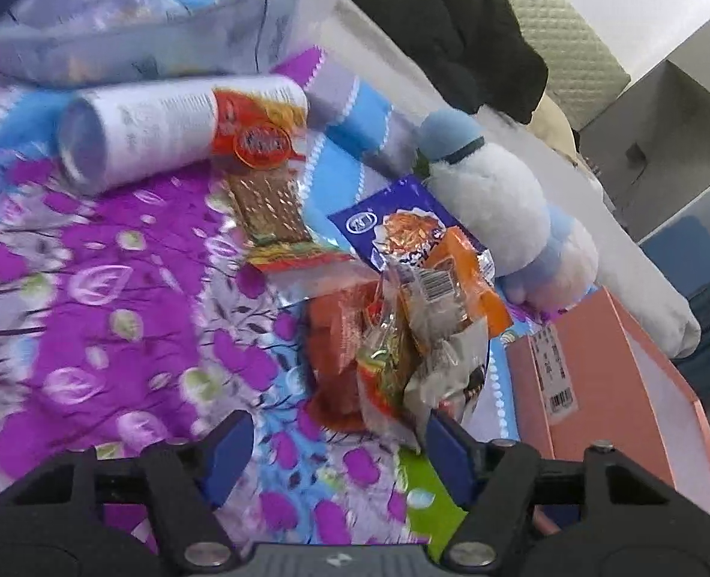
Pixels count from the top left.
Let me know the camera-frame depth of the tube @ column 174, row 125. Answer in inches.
Somewhere near 9.1in.
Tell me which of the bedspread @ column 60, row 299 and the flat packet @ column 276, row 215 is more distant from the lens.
The flat packet is farther.
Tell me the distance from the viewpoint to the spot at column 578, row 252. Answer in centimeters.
That's 44.7cm.
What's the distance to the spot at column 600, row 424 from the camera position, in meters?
About 0.286m.
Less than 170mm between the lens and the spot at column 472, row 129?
No
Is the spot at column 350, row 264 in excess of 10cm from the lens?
Yes
